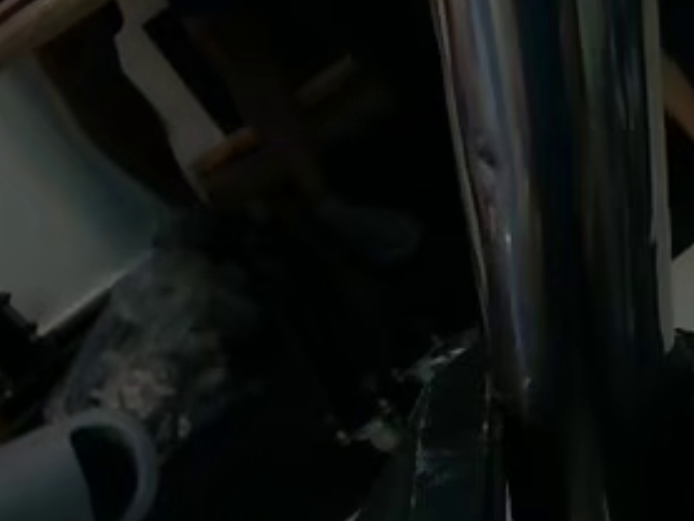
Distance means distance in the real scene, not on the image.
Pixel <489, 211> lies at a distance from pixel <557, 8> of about 1.9 centimeters.
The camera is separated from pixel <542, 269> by 8.2 centimeters.
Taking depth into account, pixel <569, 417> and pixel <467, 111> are 2.7 centimeters apart.
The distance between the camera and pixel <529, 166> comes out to 7.8 centimeters.
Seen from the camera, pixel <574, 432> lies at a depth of 8.6 centimeters.
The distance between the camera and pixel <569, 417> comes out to 8.5 centimeters.
